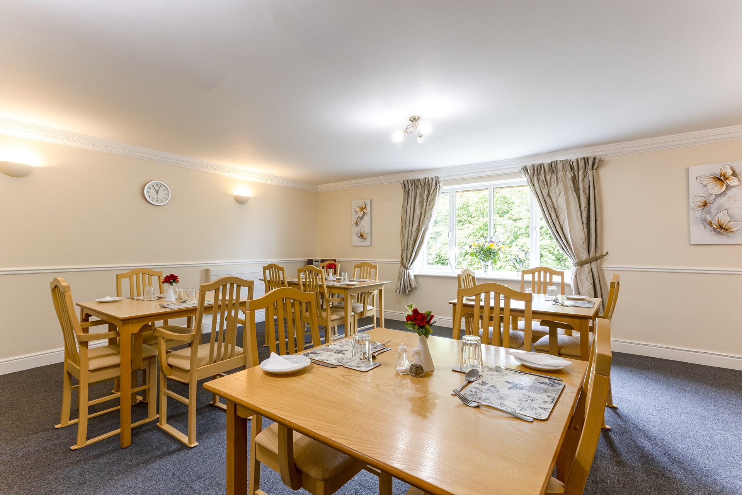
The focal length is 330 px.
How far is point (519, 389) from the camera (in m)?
1.101
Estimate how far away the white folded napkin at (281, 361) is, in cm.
131.1
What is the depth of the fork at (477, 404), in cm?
101.2
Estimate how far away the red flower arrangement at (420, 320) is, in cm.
128.1
